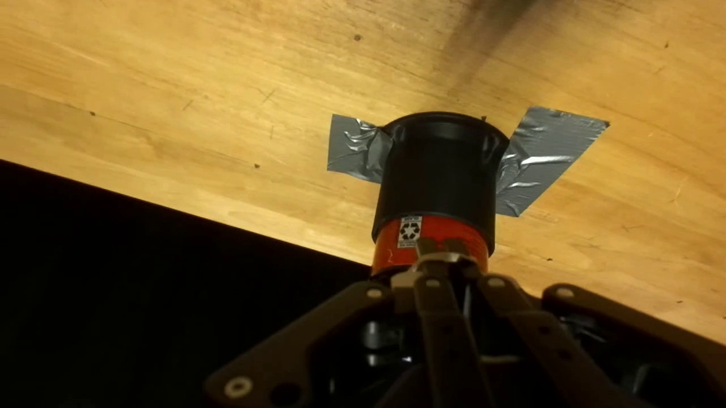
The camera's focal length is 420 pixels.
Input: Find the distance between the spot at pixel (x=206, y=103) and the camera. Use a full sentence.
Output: Looking through the camera, the spot at pixel (x=206, y=103) is about 29.7 centimetres away.
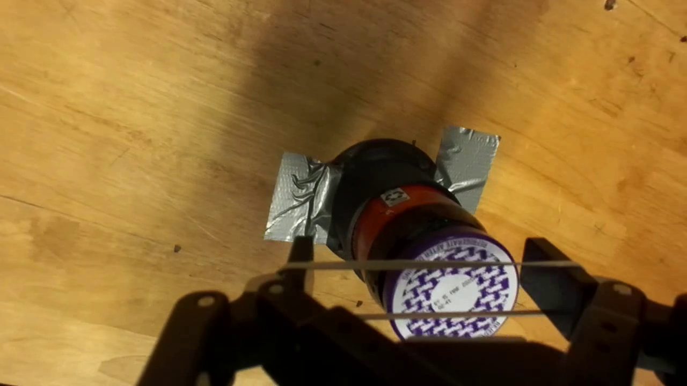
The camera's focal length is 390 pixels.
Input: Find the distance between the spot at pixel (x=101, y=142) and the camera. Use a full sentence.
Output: Looking through the camera, the spot at pixel (x=101, y=142) is about 26.0 centimetres away.
